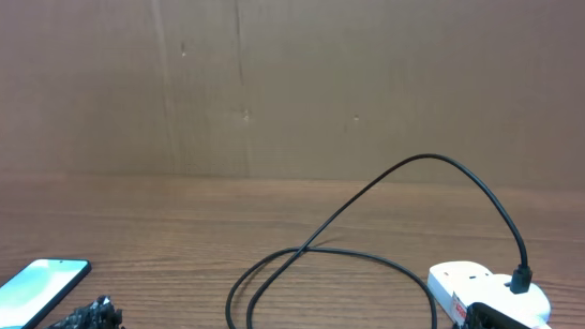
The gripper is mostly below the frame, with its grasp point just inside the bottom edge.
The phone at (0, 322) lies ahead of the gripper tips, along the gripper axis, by 17.4 cm.
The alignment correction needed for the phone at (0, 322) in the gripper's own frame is 28.4 cm left and 18.0 cm down.
